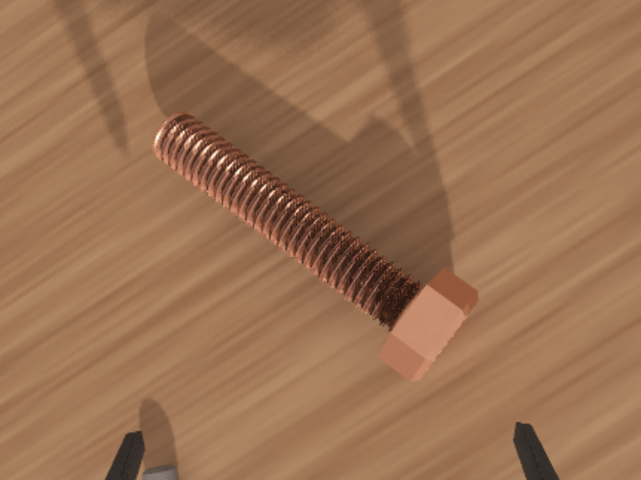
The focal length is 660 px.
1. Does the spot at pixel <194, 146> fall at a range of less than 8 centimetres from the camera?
No.
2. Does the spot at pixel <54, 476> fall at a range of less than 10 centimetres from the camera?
No.
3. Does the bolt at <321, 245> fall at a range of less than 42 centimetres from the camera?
Yes.
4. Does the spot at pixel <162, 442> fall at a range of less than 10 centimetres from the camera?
No.
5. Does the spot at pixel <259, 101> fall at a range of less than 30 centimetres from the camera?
Yes.
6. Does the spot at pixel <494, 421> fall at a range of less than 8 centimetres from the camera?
No.
